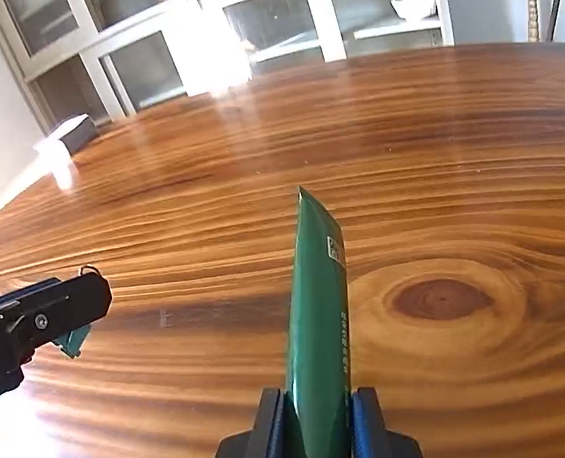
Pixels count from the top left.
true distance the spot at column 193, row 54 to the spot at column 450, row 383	60 in.
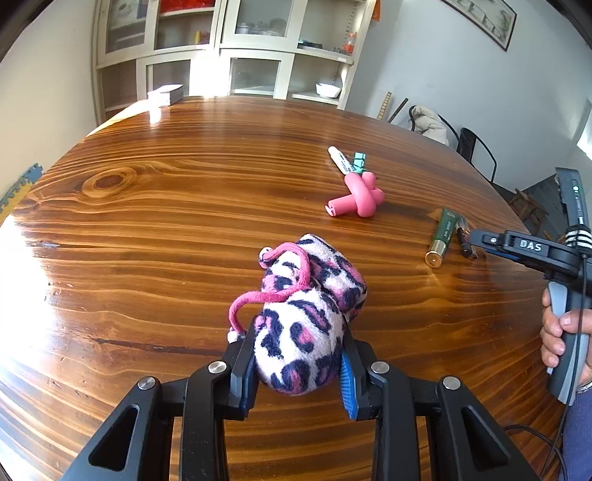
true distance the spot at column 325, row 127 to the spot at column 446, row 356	17 in.
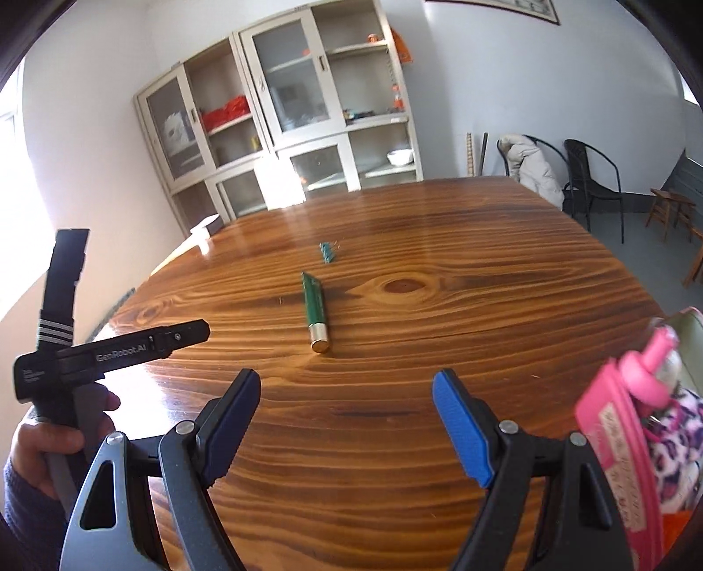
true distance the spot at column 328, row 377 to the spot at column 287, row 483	4 in.
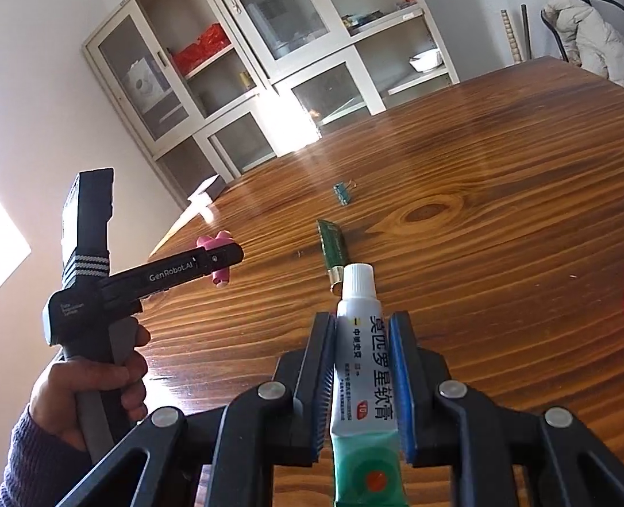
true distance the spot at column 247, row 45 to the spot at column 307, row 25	12 in.
